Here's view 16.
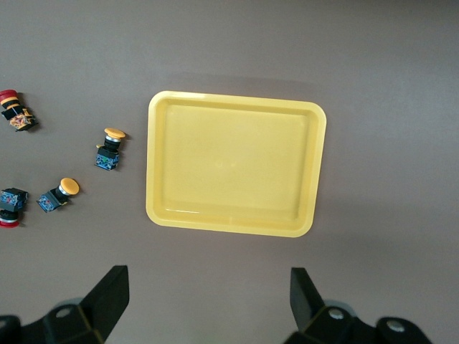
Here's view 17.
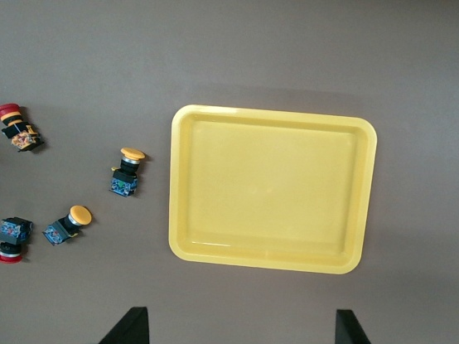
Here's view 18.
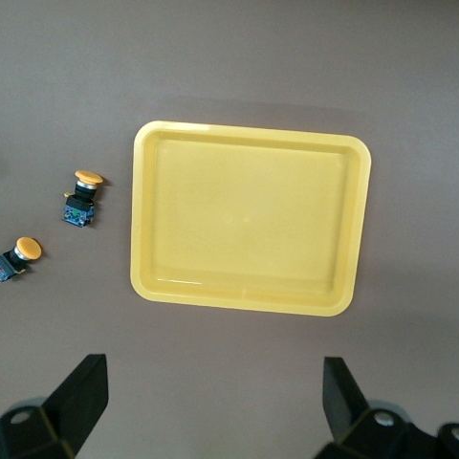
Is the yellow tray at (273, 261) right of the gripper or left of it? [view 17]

Right, no doubt.

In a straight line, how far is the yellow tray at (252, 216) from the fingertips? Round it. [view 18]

Approximately 16 inches.

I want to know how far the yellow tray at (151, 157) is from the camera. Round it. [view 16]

Roughly 21 inches from the viewpoint.

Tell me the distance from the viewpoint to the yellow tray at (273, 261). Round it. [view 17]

Roughly 22 inches.

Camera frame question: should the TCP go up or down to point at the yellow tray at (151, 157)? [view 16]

Go up.

